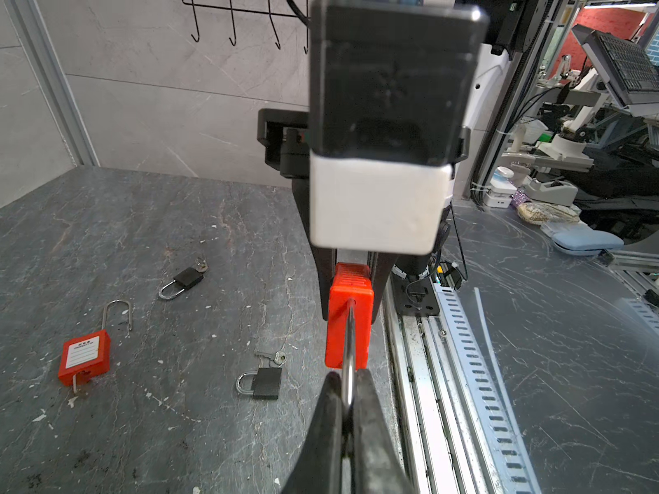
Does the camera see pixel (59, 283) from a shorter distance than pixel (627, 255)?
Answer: Yes.
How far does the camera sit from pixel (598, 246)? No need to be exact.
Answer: Approx. 0.57 m.
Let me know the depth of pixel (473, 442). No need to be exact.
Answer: Approx. 0.31 m.
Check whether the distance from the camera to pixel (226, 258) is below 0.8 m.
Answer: Yes.
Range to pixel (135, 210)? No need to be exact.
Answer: Approx. 0.59 m.
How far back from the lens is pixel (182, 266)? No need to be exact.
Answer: Approx. 0.48 m.
